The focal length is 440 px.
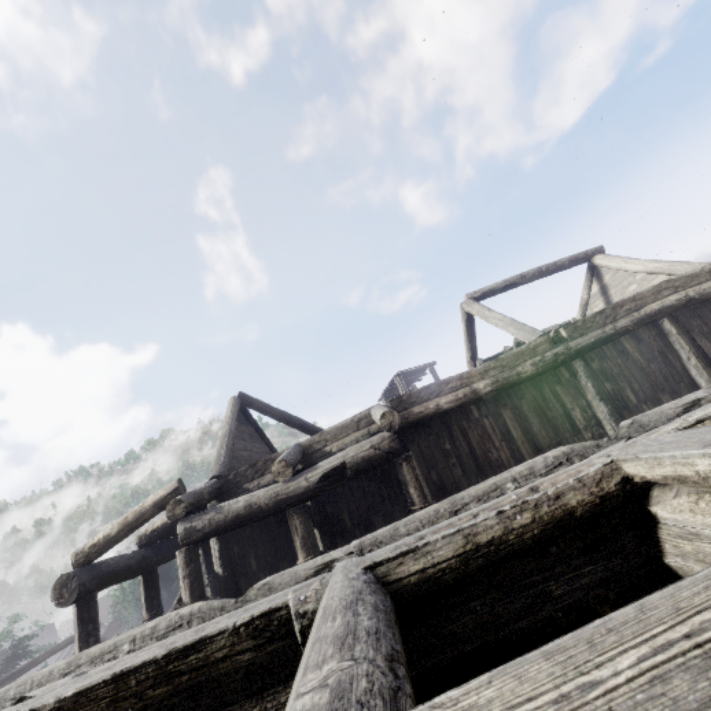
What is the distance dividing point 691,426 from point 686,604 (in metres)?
2.39

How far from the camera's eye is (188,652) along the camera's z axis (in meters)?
2.49

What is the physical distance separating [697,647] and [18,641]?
147ft

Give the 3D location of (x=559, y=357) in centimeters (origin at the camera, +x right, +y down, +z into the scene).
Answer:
(491, 10, 1067)

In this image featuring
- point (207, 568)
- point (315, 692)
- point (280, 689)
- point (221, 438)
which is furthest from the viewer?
point (207, 568)

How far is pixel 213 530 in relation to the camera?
809 centimetres

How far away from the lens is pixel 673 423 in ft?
9.36

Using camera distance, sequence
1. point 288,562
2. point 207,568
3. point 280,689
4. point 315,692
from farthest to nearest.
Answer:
point 207,568
point 288,562
point 280,689
point 315,692

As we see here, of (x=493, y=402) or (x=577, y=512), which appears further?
(x=493, y=402)

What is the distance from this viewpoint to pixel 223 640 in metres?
2.50

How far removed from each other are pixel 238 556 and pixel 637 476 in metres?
9.57

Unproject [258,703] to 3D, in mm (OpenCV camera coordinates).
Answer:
(-552, 1991, 2393)

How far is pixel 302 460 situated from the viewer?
34.5 ft

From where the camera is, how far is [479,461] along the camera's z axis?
401 inches

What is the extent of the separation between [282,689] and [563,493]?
2.00 metres

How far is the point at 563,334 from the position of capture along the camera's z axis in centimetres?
1103

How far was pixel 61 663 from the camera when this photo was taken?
4.52 m

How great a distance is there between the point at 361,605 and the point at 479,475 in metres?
8.95

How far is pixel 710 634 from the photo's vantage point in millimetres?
732

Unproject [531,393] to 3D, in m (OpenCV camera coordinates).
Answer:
(4.24, 0.95, 10.58)

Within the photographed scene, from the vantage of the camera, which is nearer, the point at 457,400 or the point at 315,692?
the point at 315,692

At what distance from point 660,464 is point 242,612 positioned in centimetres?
259
